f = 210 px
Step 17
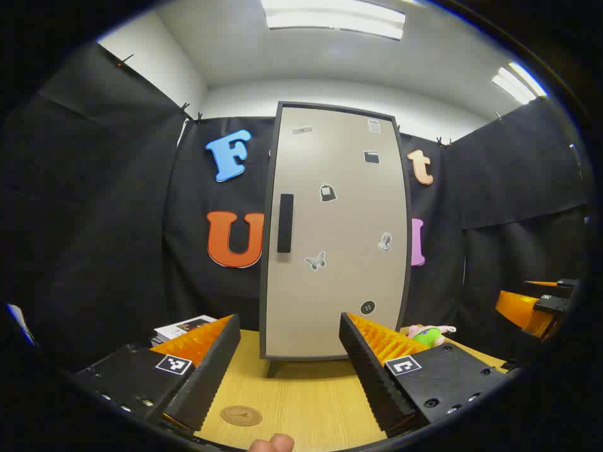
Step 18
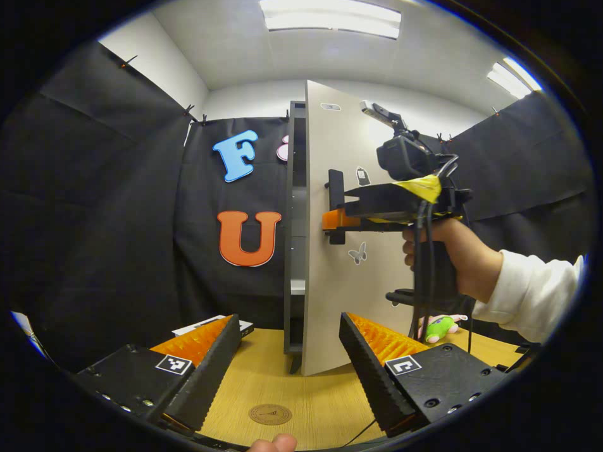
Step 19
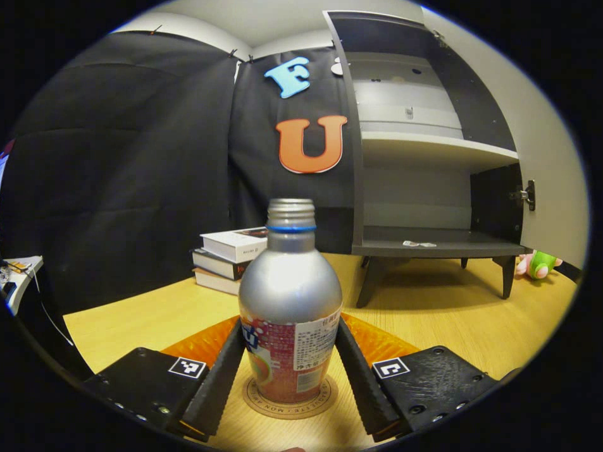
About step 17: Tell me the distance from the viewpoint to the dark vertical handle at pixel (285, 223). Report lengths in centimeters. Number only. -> 45.7
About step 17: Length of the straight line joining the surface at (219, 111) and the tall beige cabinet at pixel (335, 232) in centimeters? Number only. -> 172.3
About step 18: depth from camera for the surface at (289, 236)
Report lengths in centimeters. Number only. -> 48.2
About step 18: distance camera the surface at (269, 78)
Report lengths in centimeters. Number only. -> 153.6
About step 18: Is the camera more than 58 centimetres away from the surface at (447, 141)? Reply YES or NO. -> YES
